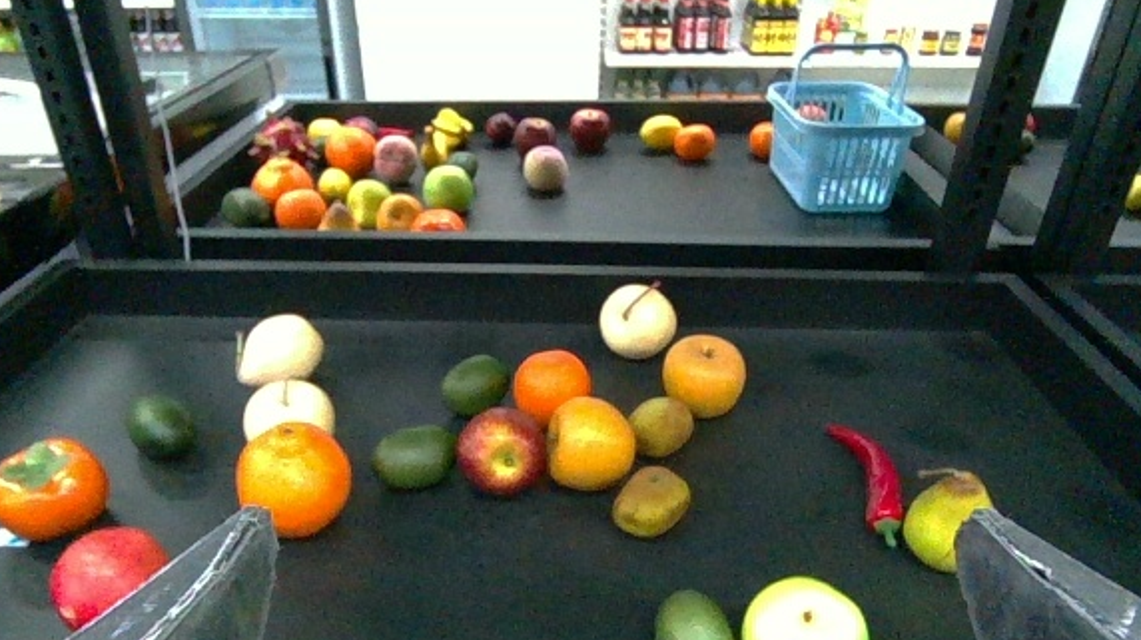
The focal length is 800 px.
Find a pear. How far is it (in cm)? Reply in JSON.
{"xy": [946, 505], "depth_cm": 66.2}
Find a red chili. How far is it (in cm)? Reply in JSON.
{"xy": [884, 515], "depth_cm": 70.4}
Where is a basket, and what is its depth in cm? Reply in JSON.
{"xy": [838, 162], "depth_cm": 141.8}
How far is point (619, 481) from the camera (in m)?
0.773
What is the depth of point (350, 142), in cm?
160.0
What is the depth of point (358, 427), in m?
0.857
